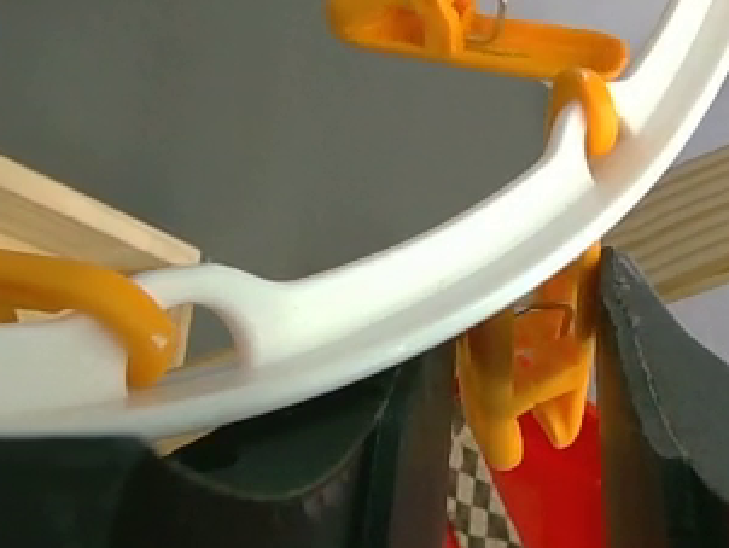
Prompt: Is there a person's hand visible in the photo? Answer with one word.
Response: No

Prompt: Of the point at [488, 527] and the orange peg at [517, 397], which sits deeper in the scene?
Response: point at [488, 527]

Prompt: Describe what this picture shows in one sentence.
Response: A curved white plastic rim with orange pegs hanging from it is seen up close, with dark gripper fingers around one peg and pieces of wood and a red and checkered item behind.

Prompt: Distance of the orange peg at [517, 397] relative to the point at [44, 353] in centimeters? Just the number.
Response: 7.1

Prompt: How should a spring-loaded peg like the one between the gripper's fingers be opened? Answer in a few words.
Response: Squeeze its two handle ends together.

